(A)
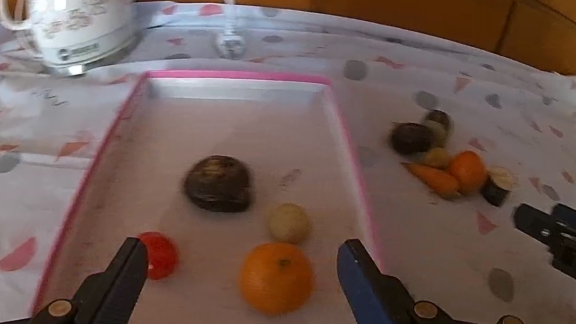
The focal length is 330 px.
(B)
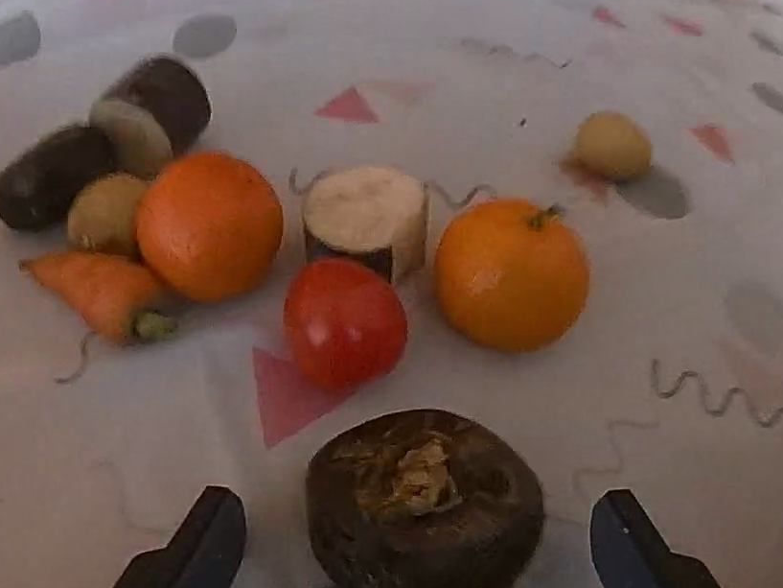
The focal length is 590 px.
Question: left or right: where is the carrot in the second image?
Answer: left

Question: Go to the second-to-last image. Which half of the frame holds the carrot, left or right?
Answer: right

